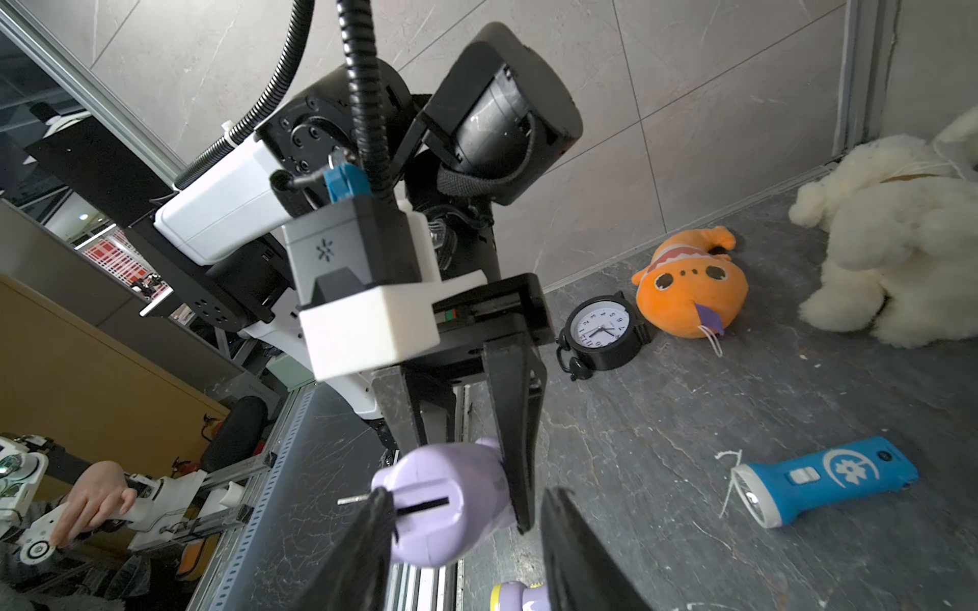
**Question:** What's the approach distance from the fingertips to the blue flashlight, in inches?
**Answer:** 5 inches

**Question:** Quick one: is the orange toy leftward of the tool tip?
A. No
B. Yes
**Answer:** A.

**Question:** How far sideways must you move the gripper to be aligned with the alarm clock at column 606, row 334?
A. right: 8 inches
B. left: 8 inches
**Answer:** A.

**Question:** Tell me the along-axis distance from the gripper's tips to the orange toy.
A. 29 inches
B. 45 inches
C. 19 inches
D. 12 inches
**Answer:** D.

**Question:** Relative to my fingertips, how far to the side is the blue flashlight?
A. left: 12 inches
B. right: 12 inches
**Answer:** B.

**Question:** would 6.5 inches of forward travel leave the gripper short of the alarm clock at column 606, row 334
A. No
B. Yes
**Answer:** B.

